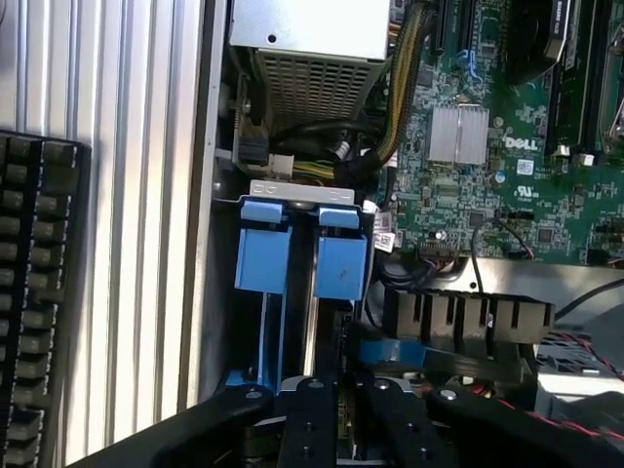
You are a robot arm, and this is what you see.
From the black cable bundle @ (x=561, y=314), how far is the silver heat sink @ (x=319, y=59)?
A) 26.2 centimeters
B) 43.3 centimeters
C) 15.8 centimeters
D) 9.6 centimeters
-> A
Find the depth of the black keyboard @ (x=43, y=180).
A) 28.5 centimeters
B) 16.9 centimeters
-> A
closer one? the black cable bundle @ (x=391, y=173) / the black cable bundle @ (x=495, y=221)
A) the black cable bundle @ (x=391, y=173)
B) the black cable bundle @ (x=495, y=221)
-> A
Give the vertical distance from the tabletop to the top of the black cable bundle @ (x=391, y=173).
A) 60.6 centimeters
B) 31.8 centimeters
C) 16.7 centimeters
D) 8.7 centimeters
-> D
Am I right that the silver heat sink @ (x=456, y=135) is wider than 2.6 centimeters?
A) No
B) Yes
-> B
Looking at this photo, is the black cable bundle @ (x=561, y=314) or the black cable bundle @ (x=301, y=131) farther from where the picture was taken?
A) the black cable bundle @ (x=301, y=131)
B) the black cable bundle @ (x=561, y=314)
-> B
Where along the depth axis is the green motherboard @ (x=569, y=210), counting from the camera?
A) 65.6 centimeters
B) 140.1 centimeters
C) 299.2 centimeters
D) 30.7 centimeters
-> D
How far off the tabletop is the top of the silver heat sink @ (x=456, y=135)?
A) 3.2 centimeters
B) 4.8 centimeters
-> B
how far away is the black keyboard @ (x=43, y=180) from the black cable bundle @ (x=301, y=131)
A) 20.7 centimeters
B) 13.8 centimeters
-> A
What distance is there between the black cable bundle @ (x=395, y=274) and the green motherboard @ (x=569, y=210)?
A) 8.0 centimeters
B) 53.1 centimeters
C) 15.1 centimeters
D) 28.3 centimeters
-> C
